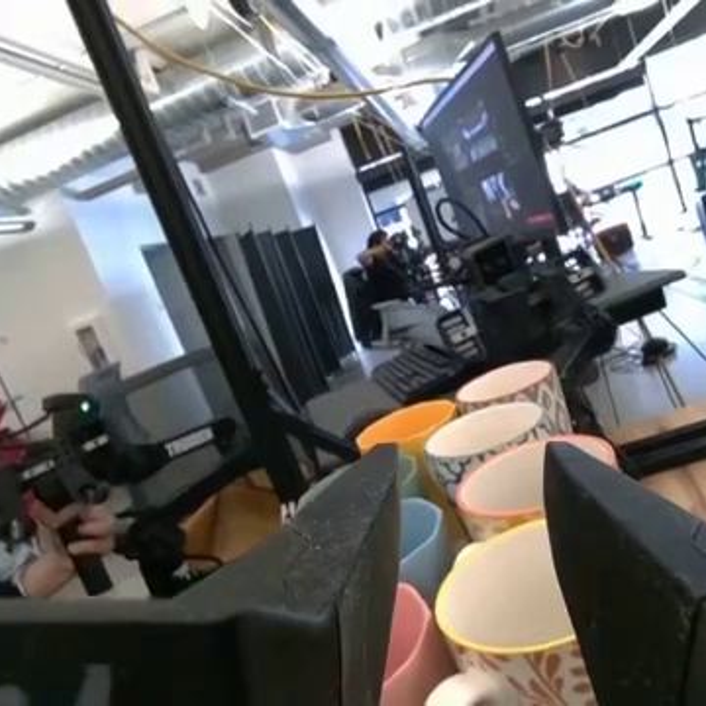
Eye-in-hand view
is the leaf-patterned mug @ (504, 620) on the gripper's right side
Answer: yes
Where is the blue mug @ (426, 552) left-right relative to the gripper fingers, and how far? Answer in centimetres.
Answer: 0.6 cm to the left.
How far must you still advance to be level with the leaf-patterned mug @ (504, 620)? Answer in centimetres.
Answer: Still 8.7 cm.
Distance the end effector must still advance to come level with the blue mug @ (426, 552)? Answer in centimetres.
Answer: About 16.5 cm along the axis.
